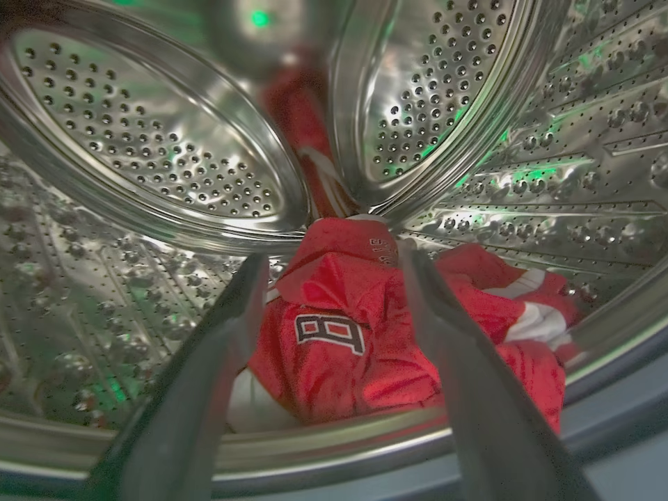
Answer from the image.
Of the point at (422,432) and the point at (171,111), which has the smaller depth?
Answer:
The point at (422,432)
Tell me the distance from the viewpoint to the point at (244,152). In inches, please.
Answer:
About 16 in
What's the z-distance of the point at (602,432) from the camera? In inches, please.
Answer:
About 5 in
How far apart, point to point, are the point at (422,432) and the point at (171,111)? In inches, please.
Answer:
About 15 in
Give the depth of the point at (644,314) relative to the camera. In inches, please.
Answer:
About 6 in
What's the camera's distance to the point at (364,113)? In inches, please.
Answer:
About 15 in
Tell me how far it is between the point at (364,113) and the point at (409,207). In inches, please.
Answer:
About 5 in
